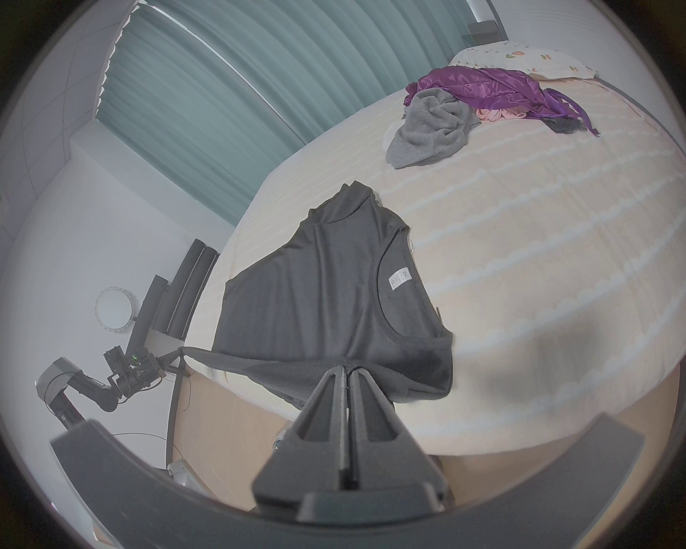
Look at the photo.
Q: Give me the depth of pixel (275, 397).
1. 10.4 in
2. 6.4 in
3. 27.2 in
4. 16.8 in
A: 1. 10.4 in
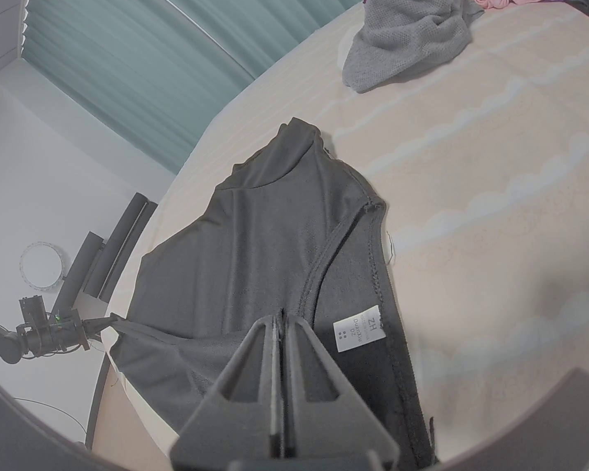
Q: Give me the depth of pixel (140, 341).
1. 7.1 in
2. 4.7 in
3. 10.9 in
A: 3. 10.9 in
